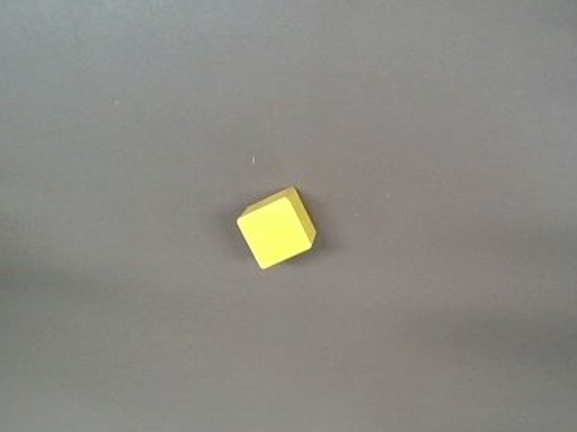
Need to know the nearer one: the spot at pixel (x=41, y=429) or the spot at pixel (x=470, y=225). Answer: spot at pixel (x=470, y=225)
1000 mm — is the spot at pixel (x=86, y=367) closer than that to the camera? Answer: Yes.
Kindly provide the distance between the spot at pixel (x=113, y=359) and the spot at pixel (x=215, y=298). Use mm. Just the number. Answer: 128
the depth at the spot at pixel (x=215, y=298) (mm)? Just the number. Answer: 592
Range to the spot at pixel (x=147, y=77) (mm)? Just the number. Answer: 554
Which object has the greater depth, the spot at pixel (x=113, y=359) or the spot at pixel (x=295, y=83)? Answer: spot at pixel (x=113, y=359)
